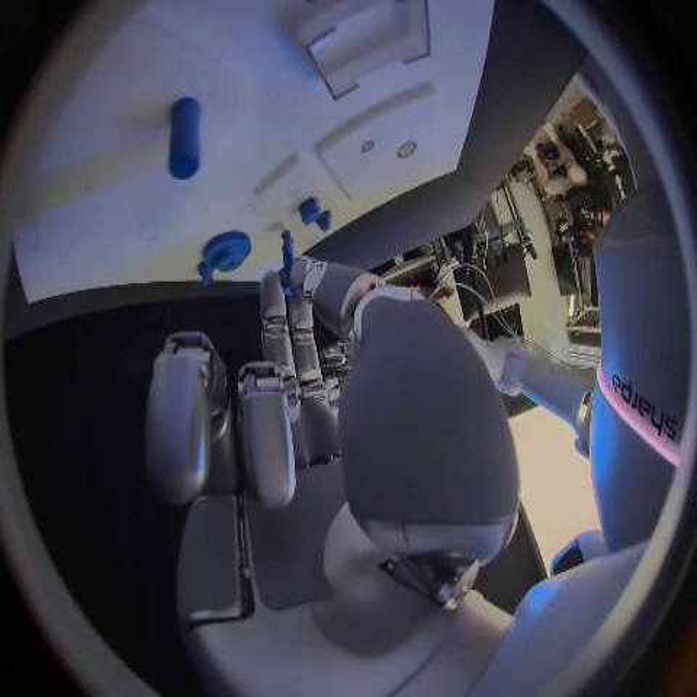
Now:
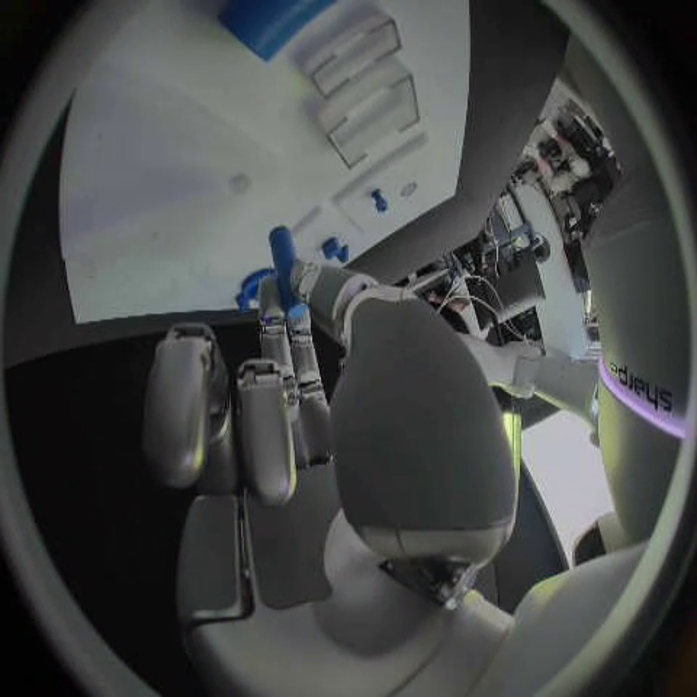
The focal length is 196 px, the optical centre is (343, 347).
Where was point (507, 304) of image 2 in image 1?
[496, 296]
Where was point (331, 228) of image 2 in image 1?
[311, 186]
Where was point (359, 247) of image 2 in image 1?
[344, 215]
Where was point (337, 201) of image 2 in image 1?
[319, 150]
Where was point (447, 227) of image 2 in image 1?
[443, 207]
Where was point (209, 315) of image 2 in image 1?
[171, 288]
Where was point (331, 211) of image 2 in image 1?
[312, 163]
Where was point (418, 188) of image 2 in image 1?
[418, 150]
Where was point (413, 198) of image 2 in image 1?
[410, 162]
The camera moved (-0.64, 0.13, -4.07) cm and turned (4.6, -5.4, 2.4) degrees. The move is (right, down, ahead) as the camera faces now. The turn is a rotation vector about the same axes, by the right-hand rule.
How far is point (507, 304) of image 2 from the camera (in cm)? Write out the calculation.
Match in image 1: (496, 296)
Lens distortion: too large to triangulate
Depth by eye ≈ 118.6 cm
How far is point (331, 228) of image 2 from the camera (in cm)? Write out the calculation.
Match in image 1: (311, 186)
Lens distortion: too large to triangulate
Depth by eye ≈ 23.3 cm
